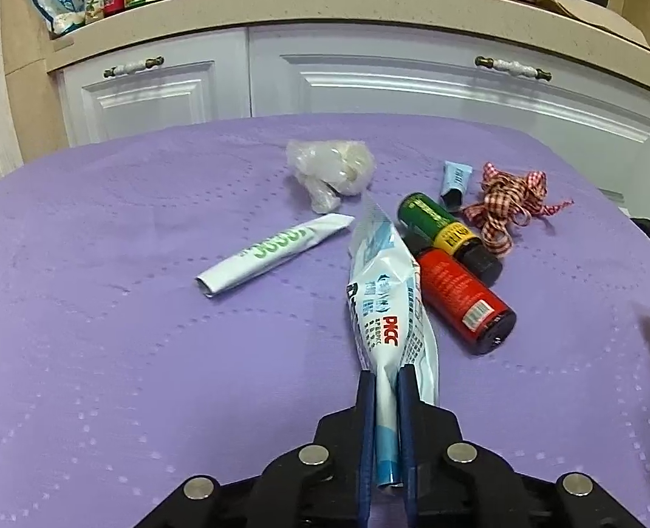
- Tell me how far it is between pixel (376, 413) and the white tube @ (272, 258). Answer in centimetres. Just the number.
= 10.8
- Give a pixel on the red bottle, and its distance along the optical axis in centimetres.
= (463, 294), 15.2 centimeters
- Does the photo show a blue-and-white wrapper? (yes/no)
= yes
